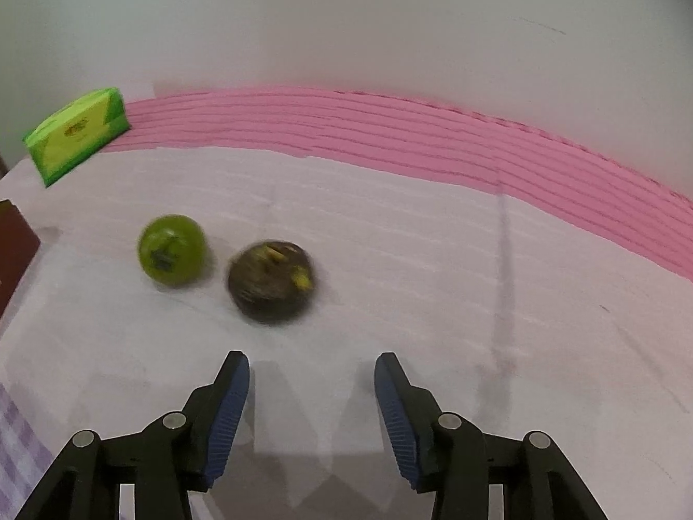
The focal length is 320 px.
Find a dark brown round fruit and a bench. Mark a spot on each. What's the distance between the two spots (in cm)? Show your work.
Dark brown round fruit: at (271, 282), depth ~ 13.4 cm
Bench: at (413, 247), depth ~ 16.7 cm
Gap across the image ~ 7.4 cm
Depth gap = 16.7 - 13.4 = 3.3 cm
Distance = sqrt(gap across the image**2 + depth gap**2) = sqrt(7.4**2 + 3.3**2) = 8.1 cm
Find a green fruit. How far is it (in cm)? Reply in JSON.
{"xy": [172, 250], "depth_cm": 14.4}
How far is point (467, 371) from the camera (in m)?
0.121
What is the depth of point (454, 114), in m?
0.269
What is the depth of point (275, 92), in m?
0.325
